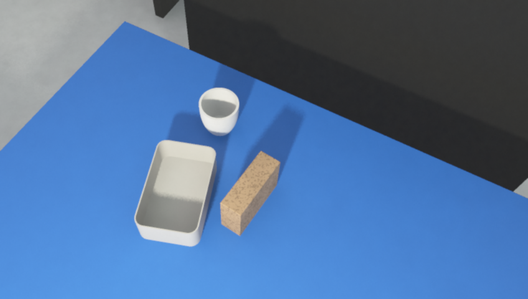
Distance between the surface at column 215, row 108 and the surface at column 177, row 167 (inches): 5.6
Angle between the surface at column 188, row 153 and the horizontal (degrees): 90
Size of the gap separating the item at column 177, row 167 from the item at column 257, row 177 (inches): 1.2
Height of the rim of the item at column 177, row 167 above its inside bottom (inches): 2.1
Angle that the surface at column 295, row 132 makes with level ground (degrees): 0
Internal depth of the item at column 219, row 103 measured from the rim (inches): 2.7
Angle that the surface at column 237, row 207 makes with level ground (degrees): 0
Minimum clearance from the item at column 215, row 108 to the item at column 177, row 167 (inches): 1.9
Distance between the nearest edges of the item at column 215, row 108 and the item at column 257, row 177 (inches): 3.8
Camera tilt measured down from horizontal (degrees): 59
